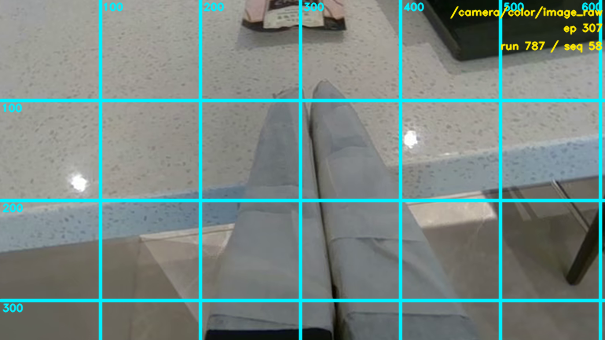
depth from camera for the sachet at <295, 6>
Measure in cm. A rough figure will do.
45 centimetres
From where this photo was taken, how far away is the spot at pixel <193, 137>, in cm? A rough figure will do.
34 centimetres
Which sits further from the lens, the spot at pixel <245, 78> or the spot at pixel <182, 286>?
the spot at pixel <182, 286>
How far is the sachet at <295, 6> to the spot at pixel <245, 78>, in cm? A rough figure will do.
11 centimetres
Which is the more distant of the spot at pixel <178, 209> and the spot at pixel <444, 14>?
the spot at pixel <444, 14>
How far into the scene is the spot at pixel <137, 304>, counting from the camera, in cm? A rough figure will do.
128 centimetres
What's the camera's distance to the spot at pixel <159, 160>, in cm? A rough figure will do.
33 centimetres
